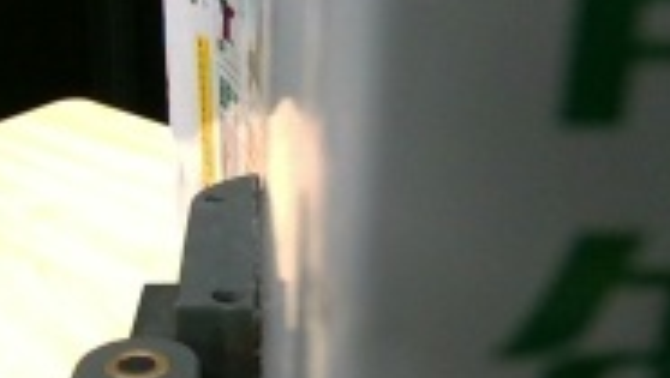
**Question:** How far is pixel [99, 282] from where the picture was taken?
**Answer:** Its depth is about 501mm.

**Question:** Can you tell me whether pixel [99, 27] or pixel [124, 185] is closer to the camera?
**Answer:** Pixel [124, 185] is closer.

**Question:** Which is closer to the camera if you compare pixel [12, 315] and pixel [109, 34]?
**Answer:** Pixel [12, 315] is closer.

